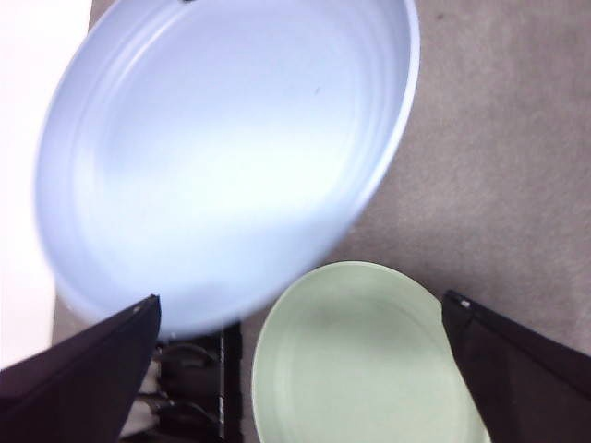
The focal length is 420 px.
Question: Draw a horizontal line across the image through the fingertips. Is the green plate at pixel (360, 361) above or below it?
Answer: The green plate at pixel (360, 361) appears below the fingertips in the image.

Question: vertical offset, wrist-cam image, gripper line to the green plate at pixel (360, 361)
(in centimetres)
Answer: Viewed through the wrist-mounted camera, the green plate at pixel (360, 361) is displaced vertically from the gripper's boresight by 15.3 cm down.

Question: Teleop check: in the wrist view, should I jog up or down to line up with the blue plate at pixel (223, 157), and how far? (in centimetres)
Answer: In the gripper's frame, the blue plate at pixel (223, 157) sits relative to its pointing line, up or down, at 2.6 cm up.

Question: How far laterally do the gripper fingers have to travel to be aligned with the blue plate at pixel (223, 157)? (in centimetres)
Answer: In the left-right direction, the blue plate at pixel (223, 157) is displaced from the claw by 4.3 cm to the left.

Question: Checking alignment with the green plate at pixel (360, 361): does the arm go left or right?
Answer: To center on the green plate at pixel (360, 361), the arm must translate right.

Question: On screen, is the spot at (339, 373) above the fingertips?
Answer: No.

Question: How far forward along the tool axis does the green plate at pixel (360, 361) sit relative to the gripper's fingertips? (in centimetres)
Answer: The fingertips would come level with the green plate at pixel (360, 361) after a forward move of 16.4 cm.

